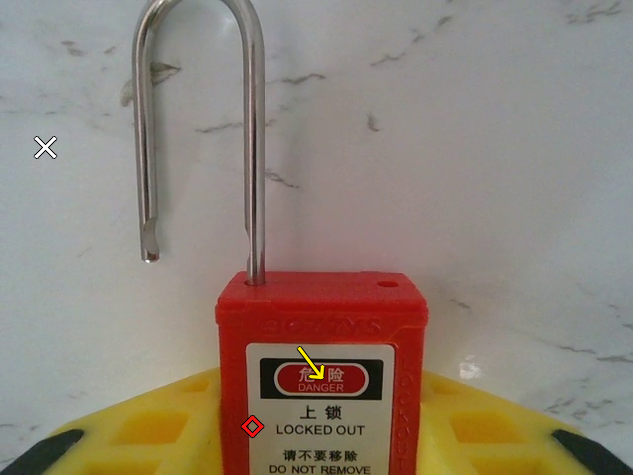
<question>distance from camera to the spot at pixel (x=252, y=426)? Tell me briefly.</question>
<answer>Roughly 2.9 in from the viewpoint.</answer>
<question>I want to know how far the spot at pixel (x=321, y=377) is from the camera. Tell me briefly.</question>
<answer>Roughly 2.8 in from the viewpoint.</answer>
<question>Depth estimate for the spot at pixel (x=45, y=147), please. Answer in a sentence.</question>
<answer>It's 3.4 in away.</answer>
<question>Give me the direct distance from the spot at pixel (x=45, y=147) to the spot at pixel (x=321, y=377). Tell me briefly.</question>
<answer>approx 3.1 in</answer>
